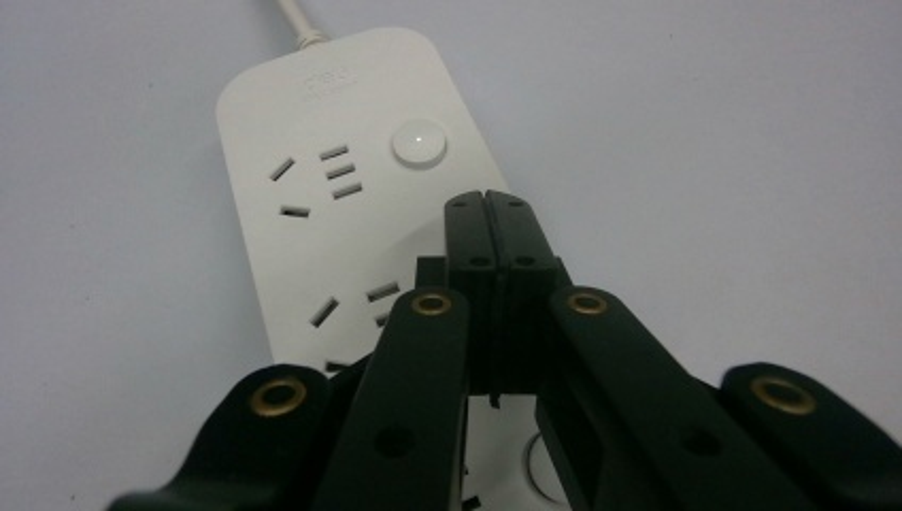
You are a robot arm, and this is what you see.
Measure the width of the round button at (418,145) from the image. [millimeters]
~15 mm
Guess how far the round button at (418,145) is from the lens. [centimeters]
~13 cm
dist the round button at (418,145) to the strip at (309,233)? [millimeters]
~37 mm
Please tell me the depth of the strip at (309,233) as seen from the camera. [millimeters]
~117 mm
